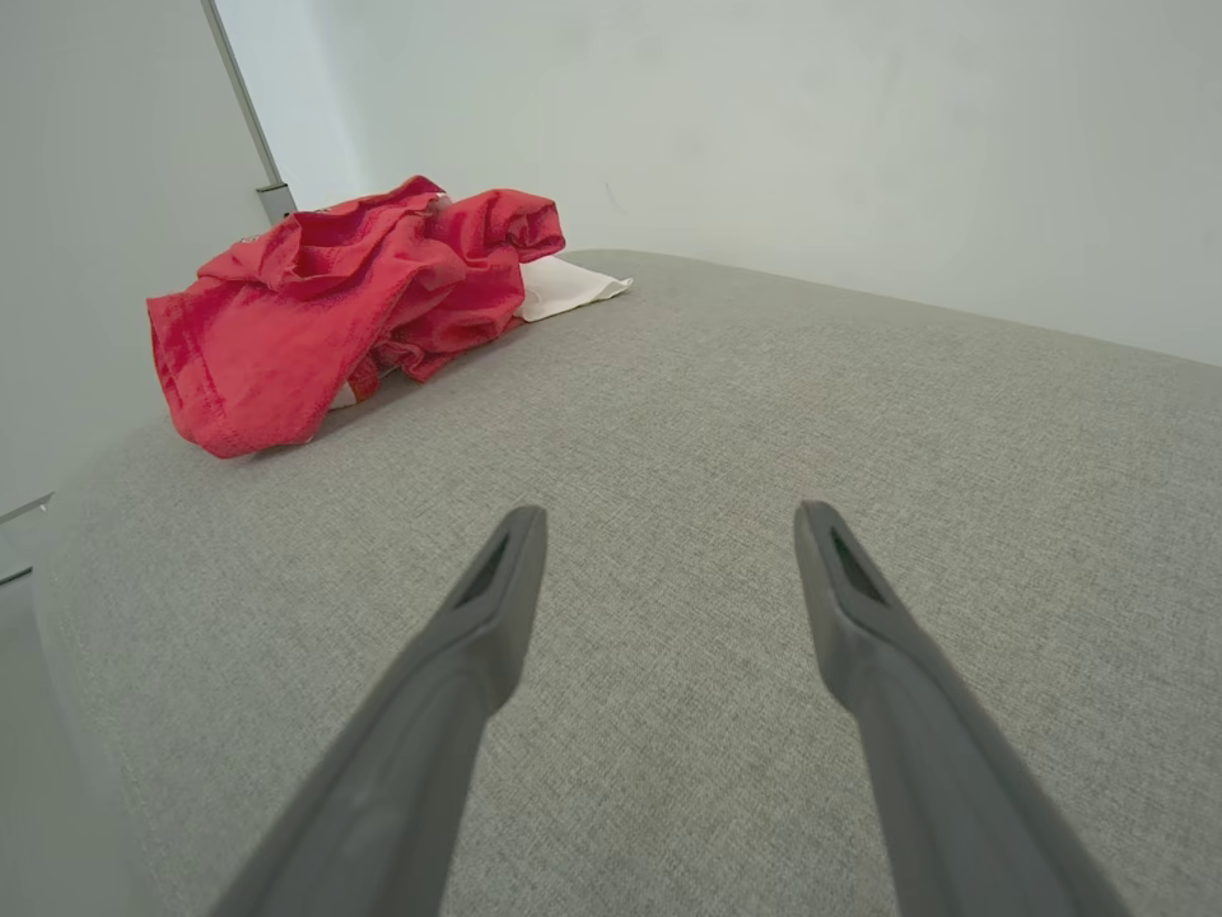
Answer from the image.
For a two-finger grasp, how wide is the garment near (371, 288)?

4.0 in

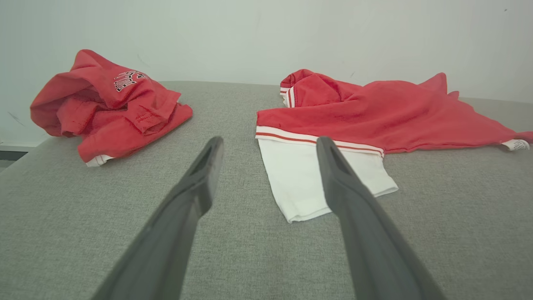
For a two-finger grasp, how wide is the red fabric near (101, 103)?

5.1 in

